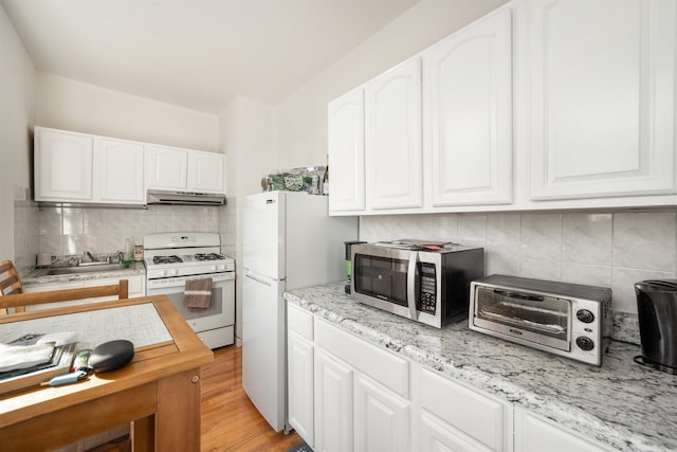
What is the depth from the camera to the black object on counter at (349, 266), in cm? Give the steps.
Edges: (362, 240), (345, 293)
True span across the view ≈ 35.3 cm
Apparent span = √((362 - 345)² + (293 - 240)²) = 56 px
Focal length ≈ 280 px
Distance from the camera = focal length · true span / apparent span = 280 · 35.3 / 56 = 176.5 cm
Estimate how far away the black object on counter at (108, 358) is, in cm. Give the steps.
Edges: (88, 361), (135, 350)
True span across the view ≈ 12.8 cm
Apparent span = √((135 - 88)² + (361 - 350)²) = 48 px
Distance from the camera = focal length · true span / apparent span = 280 · 12.8 / 48 = 74.7 cm
